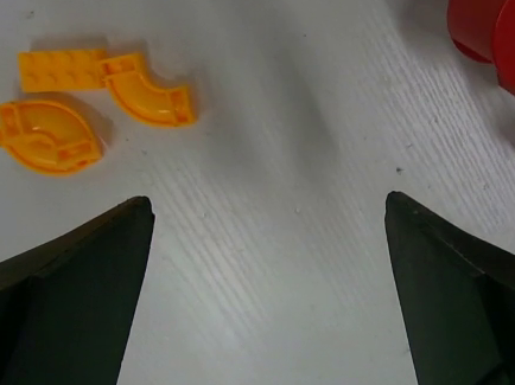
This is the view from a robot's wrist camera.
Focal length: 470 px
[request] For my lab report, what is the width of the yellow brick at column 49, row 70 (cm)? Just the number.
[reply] 1.6
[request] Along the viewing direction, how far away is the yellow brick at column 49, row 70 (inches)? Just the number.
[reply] 7.2
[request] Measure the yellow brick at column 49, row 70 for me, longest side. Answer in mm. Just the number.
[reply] 31
